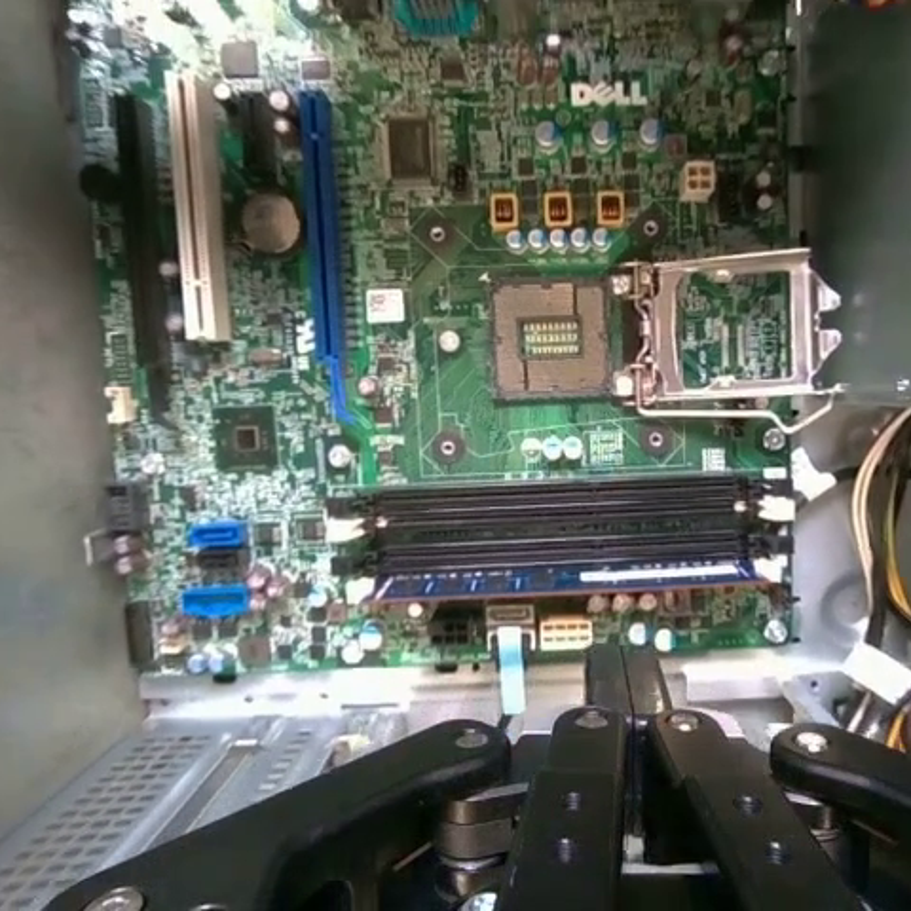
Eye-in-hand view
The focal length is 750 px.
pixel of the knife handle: not in the image
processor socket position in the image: [549, 340]
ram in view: yes
